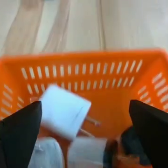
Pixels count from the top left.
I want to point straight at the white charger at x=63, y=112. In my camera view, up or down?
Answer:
Down in the wrist-cam view.
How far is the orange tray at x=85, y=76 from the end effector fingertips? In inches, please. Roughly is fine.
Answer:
I estimate 2 inches.
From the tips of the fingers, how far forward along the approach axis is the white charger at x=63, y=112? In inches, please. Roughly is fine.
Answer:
Approximately 1 inch.
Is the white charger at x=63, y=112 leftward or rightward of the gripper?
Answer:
The white charger at x=63, y=112? left.
